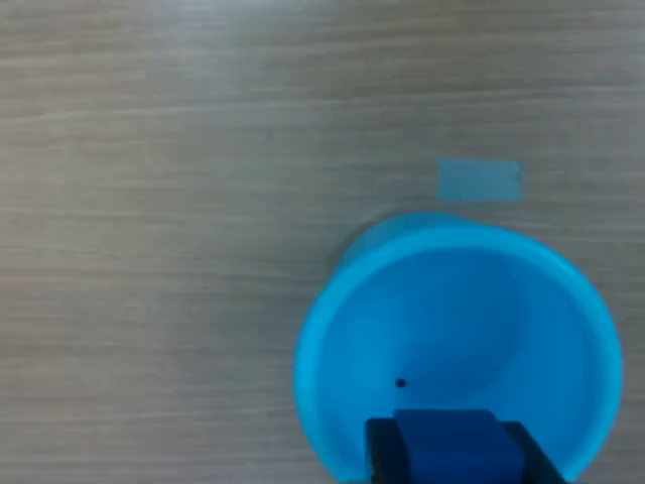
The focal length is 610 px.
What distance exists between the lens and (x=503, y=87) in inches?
9.49

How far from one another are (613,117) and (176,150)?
0.17 metres

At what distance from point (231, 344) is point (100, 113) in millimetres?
110

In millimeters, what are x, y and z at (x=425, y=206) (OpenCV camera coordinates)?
(43, -16, 253)

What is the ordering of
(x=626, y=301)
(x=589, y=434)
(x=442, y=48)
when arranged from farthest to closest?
(x=626, y=301), (x=442, y=48), (x=589, y=434)

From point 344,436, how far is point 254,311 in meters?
0.08

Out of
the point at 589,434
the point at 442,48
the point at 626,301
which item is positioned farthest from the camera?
the point at 626,301

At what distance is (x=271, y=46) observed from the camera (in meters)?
0.24

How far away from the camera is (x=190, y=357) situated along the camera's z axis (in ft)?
0.89

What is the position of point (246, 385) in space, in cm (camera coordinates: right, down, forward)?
(-3.3, 6.3, 27.4)

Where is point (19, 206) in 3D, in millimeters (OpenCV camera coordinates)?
(-126, -16, 259)

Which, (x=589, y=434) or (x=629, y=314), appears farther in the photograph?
(x=629, y=314)

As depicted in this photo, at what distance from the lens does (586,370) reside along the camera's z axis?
0.20 meters

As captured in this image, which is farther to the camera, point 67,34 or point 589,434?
point 67,34

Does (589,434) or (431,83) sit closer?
(589,434)

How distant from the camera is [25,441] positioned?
28.5 cm

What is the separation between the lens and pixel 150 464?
28.5 cm

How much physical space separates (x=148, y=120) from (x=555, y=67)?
6.33 inches

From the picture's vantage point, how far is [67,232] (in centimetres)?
26.1

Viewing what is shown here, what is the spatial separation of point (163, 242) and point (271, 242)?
4.6 cm

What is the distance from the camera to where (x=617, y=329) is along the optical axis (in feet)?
0.86

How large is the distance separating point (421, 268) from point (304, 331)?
0.263ft

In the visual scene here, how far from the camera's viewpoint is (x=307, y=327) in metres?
0.19
